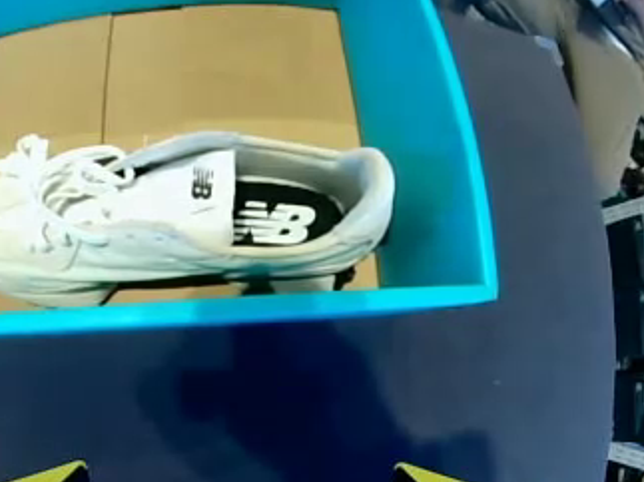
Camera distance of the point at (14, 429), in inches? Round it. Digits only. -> 9
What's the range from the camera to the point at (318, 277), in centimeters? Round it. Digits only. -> 25
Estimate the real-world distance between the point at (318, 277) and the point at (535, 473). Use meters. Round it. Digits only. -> 0.31
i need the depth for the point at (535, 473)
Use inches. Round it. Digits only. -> 13
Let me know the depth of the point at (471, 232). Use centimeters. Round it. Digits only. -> 21
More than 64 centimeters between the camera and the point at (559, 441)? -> no
